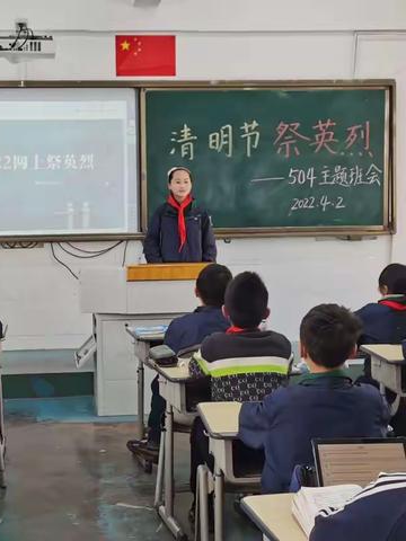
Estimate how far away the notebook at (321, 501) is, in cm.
160.0
